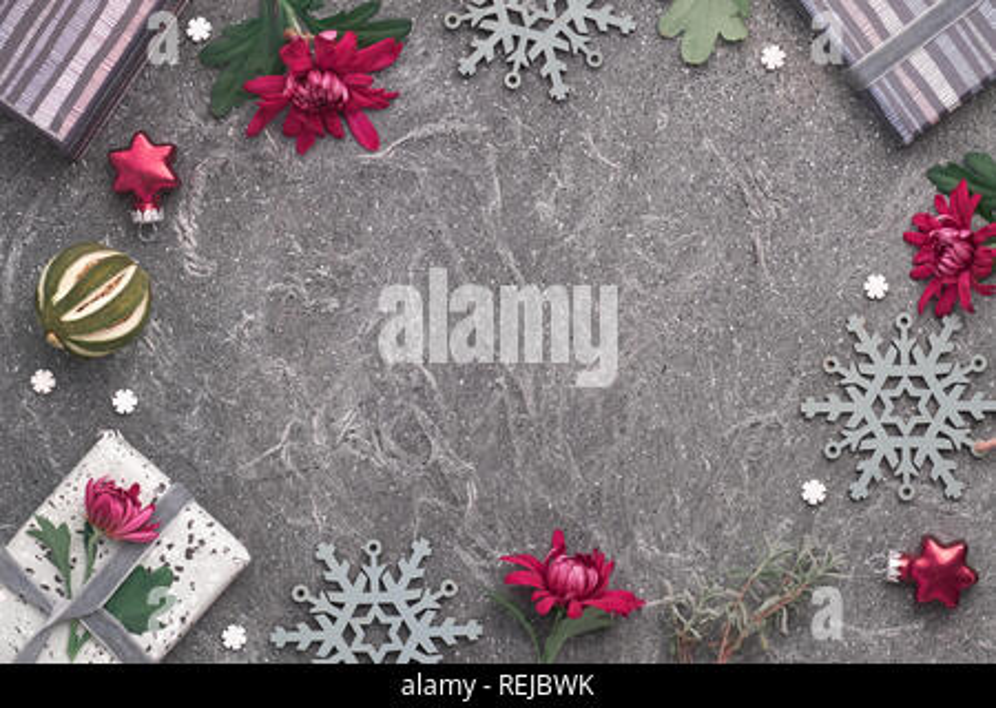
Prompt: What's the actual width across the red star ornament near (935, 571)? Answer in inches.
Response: Probably around 1.1 in.

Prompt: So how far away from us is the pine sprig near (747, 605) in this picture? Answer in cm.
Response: 100.9 cm.

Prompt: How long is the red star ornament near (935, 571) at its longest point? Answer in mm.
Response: Roughly 43 mm at its longest.

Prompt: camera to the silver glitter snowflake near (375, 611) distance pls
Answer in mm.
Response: Depth: 1003 mm.

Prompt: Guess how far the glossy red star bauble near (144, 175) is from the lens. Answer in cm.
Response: 99.5 cm, roughly.

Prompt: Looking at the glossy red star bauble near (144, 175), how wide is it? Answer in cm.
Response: Just about 2.9 cm.

